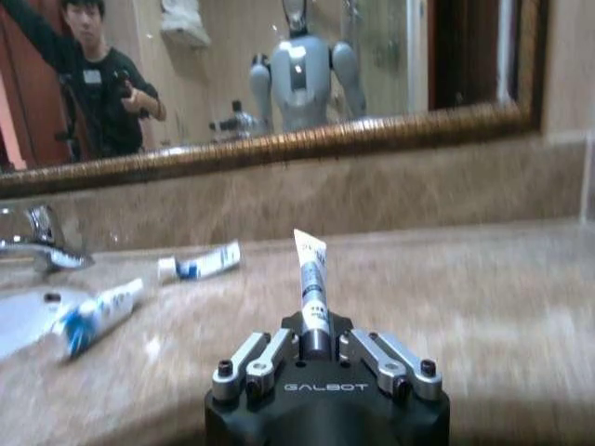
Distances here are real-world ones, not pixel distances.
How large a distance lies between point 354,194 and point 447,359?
36.7cm

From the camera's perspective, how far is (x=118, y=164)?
69.7 centimetres

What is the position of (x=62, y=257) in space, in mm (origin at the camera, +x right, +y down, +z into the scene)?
(-552, 48, 694)

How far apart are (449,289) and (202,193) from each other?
534 millimetres

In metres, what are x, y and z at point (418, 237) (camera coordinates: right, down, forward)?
(0.242, 0.011, 0.612)

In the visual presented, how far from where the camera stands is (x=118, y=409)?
0.997ft

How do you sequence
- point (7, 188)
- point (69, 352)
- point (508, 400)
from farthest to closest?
point (7, 188), point (69, 352), point (508, 400)

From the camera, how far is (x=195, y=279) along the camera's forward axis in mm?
564

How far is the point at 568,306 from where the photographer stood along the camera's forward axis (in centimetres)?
35.6

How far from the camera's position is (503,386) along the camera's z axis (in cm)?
27.0

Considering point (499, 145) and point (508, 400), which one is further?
point (499, 145)

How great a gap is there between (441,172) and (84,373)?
24.89 inches

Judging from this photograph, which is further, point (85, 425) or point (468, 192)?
point (468, 192)

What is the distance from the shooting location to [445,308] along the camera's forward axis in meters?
0.38

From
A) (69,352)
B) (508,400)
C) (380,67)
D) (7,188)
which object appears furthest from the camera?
(7,188)

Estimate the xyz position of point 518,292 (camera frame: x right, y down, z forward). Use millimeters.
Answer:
(291, 62, 397)

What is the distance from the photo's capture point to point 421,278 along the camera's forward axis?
1.521 ft

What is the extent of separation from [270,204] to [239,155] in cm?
10.5

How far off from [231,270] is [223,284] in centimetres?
5.3

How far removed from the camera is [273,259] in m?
0.60

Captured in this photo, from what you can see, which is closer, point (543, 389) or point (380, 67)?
point (543, 389)

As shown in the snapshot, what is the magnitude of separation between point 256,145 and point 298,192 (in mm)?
118

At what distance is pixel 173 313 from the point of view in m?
0.46
